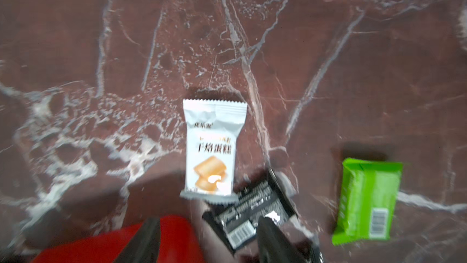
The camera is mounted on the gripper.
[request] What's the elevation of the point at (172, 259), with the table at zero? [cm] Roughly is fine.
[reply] approximately 5 cm
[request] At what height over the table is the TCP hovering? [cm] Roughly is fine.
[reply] approximately 9 cm
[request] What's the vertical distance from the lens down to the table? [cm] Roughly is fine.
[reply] approximately 17 cm
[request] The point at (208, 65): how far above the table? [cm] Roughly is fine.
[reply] approximately 0 cm
